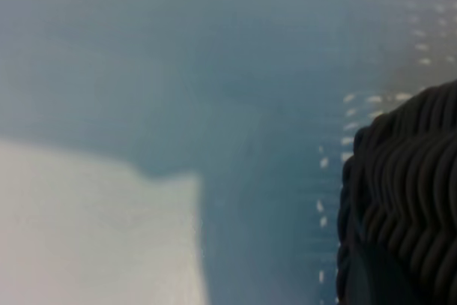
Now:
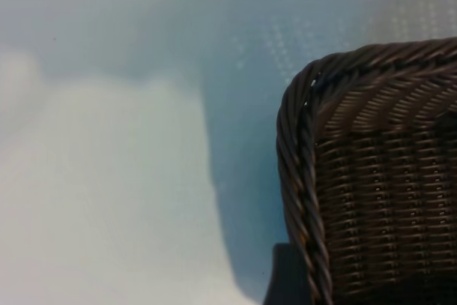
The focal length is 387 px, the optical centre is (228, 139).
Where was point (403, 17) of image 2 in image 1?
out of view
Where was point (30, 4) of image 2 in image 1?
out of view
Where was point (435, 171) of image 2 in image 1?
out of view
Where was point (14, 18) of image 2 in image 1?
out of view
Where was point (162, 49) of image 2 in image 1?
out of view
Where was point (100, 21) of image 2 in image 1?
out of view
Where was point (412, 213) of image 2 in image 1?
out of view
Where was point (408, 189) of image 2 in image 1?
out of view
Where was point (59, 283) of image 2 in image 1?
out of view
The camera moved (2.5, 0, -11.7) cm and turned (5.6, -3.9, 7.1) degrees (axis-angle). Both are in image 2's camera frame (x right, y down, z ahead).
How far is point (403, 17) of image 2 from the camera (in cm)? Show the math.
In image 1: out of view, so can't triangulate
Depth ≈ 35.2 cm
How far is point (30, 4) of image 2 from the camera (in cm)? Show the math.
In image 1: out of view, so can't triangulate
Depth ≈ 31.7 cm
